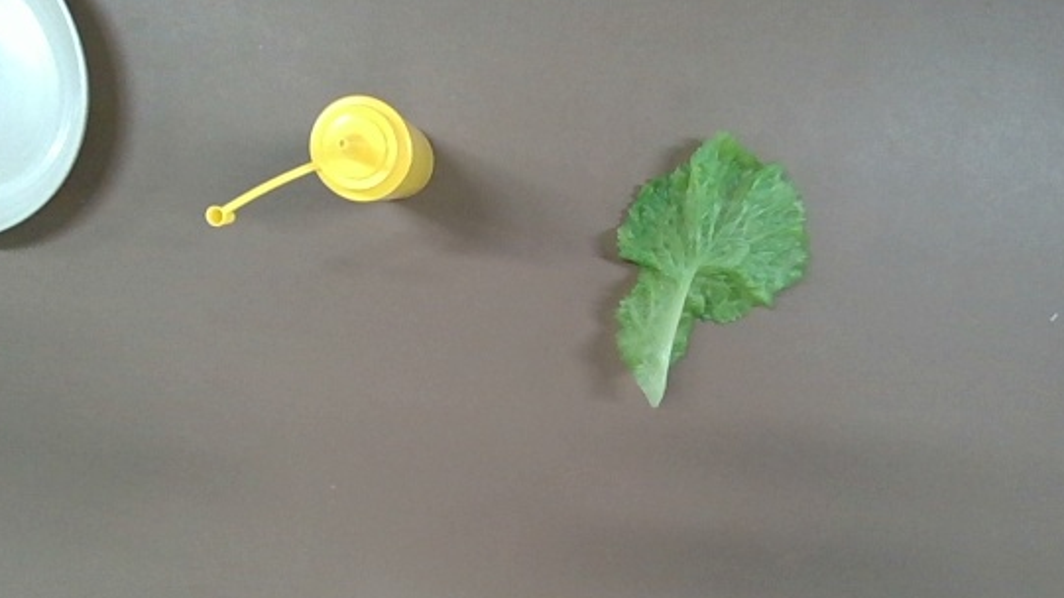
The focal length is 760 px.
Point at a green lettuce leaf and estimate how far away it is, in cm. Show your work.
Pixel: (714, 235)
Opposite edges: (618, 325), (783, 177)
Apparent size = √((783 - 618)² + (325 - 177)²) = 222 px
Real size ≈ 14.3 cm
Distance = focal length · real size / apparent size = 760 · 14.3 / 222 = 49.0 cm
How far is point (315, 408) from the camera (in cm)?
53.2
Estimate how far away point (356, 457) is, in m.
0.542
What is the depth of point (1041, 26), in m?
0.474
